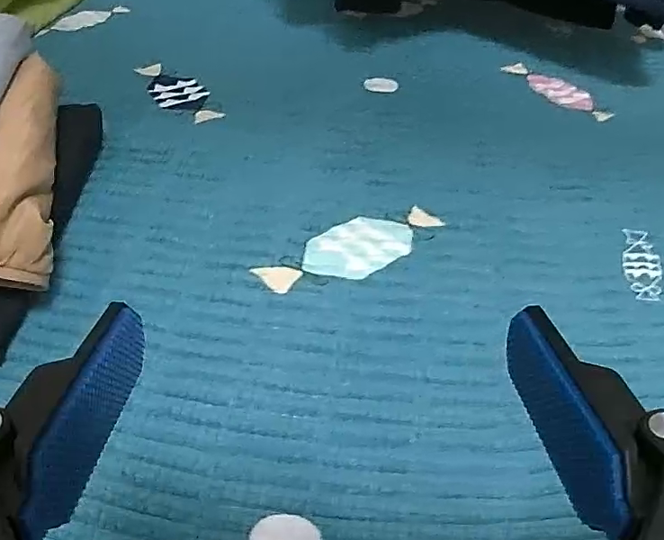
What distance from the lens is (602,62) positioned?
732mm

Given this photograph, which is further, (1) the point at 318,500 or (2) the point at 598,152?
(2) the point at 598,152

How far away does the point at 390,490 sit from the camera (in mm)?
335

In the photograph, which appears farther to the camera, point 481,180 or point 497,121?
point 497,121

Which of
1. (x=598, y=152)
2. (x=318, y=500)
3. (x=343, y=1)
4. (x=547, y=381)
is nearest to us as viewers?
(x=547, y=381)

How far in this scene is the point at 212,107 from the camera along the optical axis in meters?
0.603

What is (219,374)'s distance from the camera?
0.385 m

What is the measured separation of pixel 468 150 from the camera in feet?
1.882

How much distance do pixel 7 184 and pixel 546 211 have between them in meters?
0.479

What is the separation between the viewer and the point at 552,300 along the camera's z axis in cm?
44.3

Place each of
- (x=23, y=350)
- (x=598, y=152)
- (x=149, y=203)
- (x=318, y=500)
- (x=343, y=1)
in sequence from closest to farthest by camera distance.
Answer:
(x=318, y=500) < (x=23, y=350) < (x=149, y=203) < (x=598, y=152) < (x=343, y=1)

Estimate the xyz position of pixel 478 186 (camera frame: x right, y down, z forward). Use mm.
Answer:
(146, -80, 534)

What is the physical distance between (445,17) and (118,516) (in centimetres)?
81.1

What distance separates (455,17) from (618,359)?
628 millimetres

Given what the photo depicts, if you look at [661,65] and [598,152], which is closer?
[598,152]

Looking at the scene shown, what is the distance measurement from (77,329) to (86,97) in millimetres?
342

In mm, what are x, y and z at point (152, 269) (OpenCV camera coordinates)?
(-147, 3, 442)

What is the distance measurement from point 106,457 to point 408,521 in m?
0.196

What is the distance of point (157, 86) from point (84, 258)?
0.281m

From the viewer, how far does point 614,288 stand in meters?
0.451

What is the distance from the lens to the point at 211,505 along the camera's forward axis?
321 mm

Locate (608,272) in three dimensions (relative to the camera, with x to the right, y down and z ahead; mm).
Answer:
(252, 11, 463)

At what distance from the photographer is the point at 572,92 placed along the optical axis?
2.203ft
